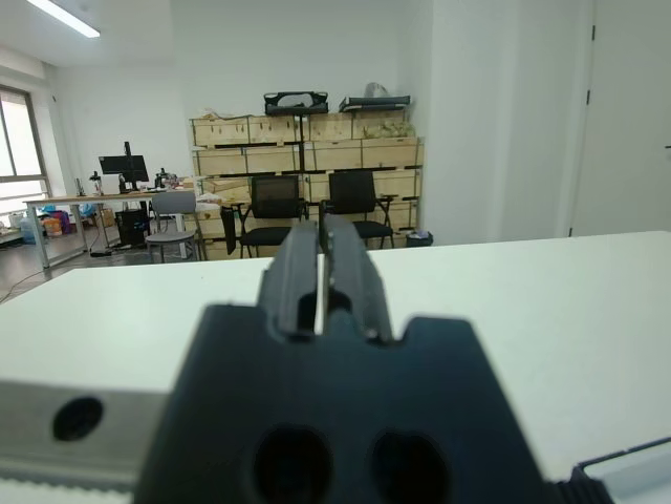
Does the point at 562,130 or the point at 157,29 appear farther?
the point at 157,29

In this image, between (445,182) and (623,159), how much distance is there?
42.07 inches

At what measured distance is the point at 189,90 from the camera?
2.845 m

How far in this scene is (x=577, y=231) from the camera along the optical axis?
2.307 metres

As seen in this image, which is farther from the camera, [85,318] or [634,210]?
[634,210]

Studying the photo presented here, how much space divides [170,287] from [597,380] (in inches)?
22.75

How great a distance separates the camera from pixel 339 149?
8.747 feet

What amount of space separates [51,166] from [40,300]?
4.754 meters

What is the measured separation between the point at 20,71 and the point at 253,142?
328.8 centimetres

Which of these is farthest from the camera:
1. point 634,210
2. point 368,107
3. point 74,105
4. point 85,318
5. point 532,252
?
point 74,105

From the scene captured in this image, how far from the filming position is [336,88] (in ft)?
9.338

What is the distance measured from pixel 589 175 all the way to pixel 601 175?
0.325ft

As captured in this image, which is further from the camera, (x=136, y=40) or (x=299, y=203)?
(x=136, y=40)

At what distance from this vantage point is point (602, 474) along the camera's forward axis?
158 millimetres

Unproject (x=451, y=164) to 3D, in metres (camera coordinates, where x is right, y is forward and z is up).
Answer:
(1.056, 2.435, 0.702)

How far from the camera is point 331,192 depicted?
244.3 centimetres

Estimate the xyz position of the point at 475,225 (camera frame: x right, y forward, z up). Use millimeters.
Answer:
(1297, 2535, 232)

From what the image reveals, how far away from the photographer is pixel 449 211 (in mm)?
2532

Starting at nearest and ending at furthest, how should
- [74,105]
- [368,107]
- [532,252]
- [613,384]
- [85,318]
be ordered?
1. [613,384]
2. [85,318]
3. [532,252]
4. [368,107]
5. [74,105]

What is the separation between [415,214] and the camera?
2774 mm

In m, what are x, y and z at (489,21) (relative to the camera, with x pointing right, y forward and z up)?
(1.215, 2.157, 1.640)

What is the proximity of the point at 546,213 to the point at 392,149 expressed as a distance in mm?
1321

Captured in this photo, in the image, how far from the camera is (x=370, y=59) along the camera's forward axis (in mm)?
2791
